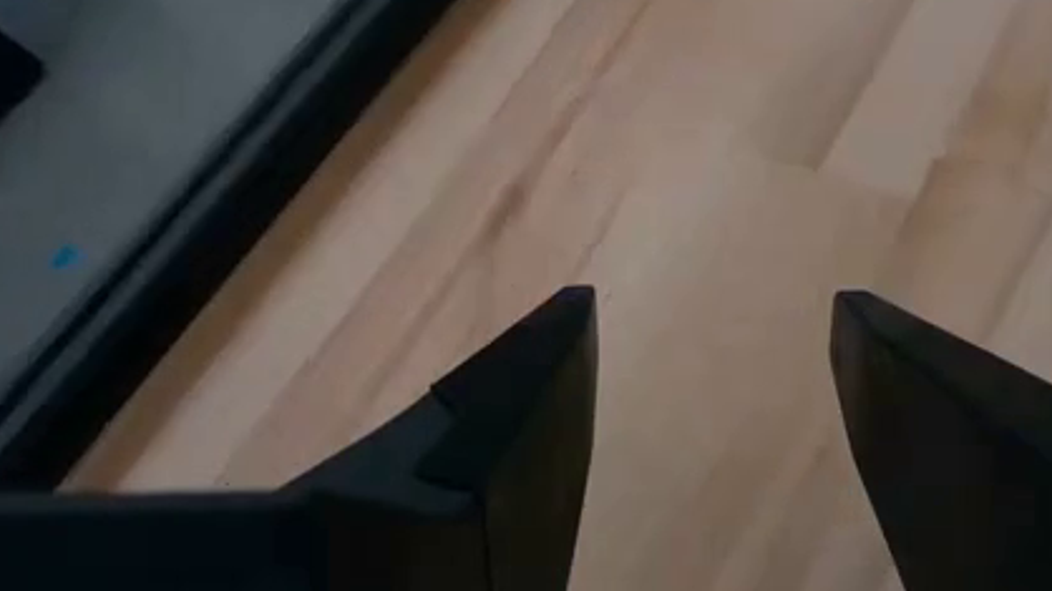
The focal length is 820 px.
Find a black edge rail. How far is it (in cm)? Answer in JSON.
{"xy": [23, 441], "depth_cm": 19.5}
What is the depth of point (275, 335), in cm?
20.8
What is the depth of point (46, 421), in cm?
19.7
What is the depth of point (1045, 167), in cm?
17.1
